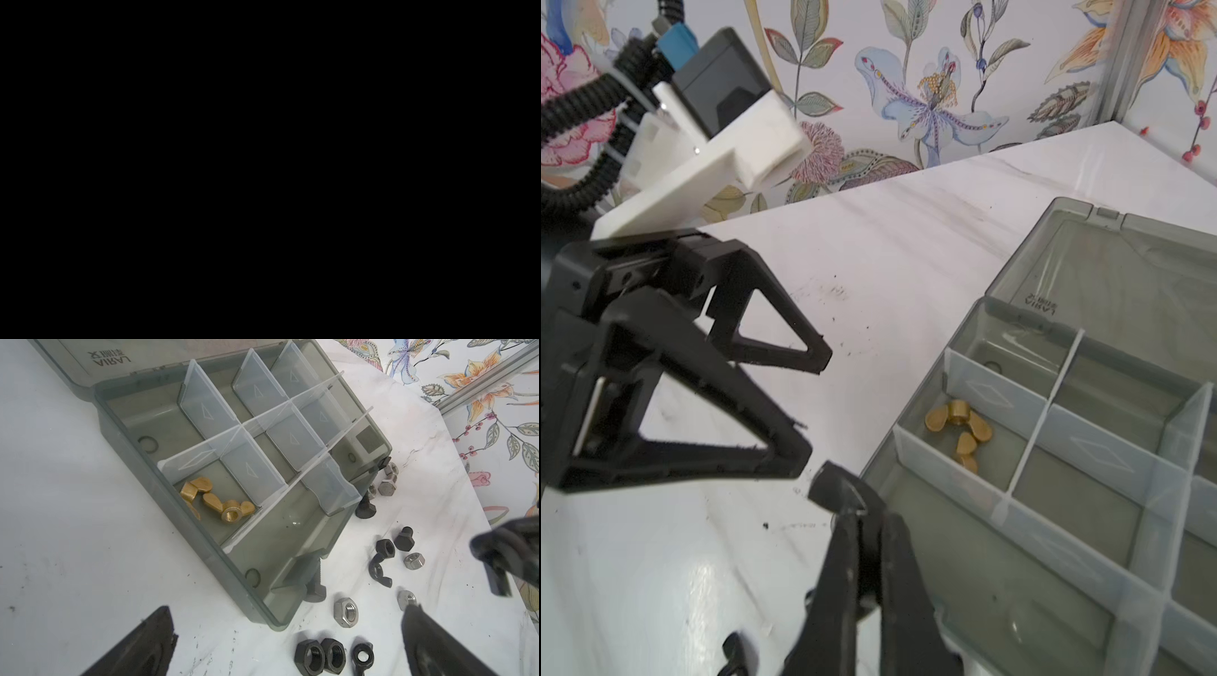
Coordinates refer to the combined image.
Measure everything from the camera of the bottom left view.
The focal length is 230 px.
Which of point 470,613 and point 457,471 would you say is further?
point 457,471

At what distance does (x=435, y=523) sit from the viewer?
429 mm

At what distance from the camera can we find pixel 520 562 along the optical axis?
0.290 ft

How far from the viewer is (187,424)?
0.23 meters

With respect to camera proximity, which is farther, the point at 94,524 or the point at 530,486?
the point at 530,486

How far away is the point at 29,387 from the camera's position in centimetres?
17.9

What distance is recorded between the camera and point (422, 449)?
1.689 feet

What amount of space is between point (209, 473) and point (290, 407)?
0.343ft

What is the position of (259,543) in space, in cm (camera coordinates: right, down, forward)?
(-0.8, 3.2, 23.1)

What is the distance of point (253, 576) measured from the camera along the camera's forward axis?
0.22 metres

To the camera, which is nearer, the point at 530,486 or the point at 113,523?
the point at 113,523

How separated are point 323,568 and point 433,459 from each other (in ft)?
1.54

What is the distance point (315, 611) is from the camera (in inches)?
9.49

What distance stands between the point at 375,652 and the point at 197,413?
0.986 feet

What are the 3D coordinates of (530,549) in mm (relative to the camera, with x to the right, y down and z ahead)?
(102, 16, 85)

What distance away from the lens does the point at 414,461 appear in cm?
47.0

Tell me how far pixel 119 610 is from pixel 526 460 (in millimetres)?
919

